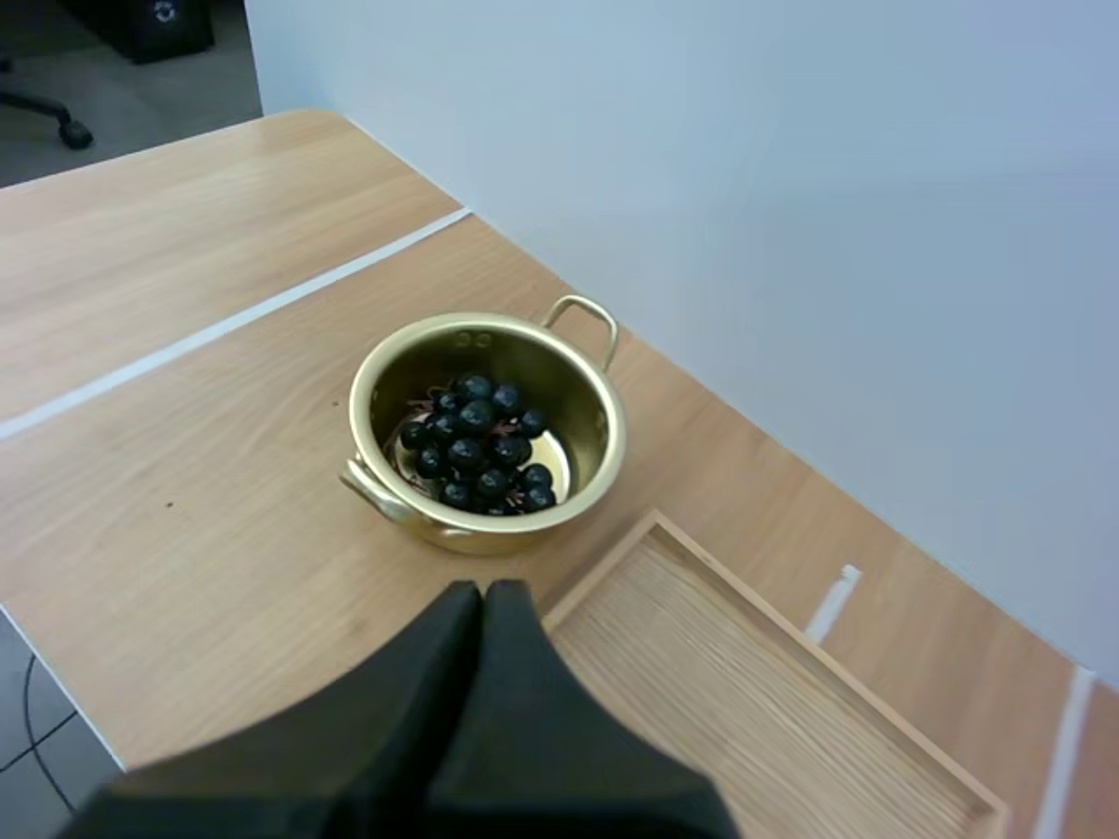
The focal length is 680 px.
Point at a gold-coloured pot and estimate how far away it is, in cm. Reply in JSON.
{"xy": [432, 350], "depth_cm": 44.4}
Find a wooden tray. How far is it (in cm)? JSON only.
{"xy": [674, 645], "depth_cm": 40.5}
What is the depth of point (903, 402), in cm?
45.2
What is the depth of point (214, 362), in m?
0.467
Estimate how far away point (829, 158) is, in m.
0.398
